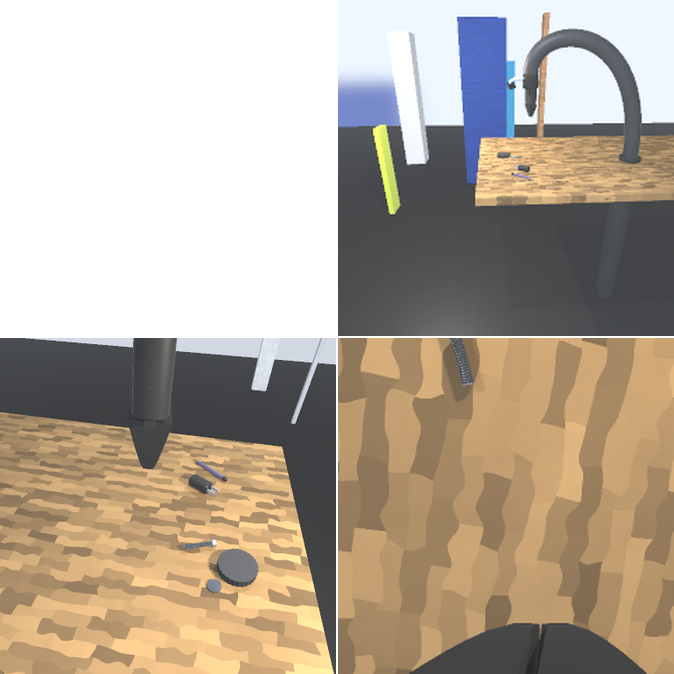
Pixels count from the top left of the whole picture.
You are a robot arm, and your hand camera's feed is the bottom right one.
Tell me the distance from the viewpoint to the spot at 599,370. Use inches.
11.3 in
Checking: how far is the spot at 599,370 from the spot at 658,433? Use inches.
2.1 in
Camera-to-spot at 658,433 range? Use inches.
11.8 in
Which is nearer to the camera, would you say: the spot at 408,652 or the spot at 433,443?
the spot at 433,443
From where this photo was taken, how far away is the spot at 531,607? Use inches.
13.6 in
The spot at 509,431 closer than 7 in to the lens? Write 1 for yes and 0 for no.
0
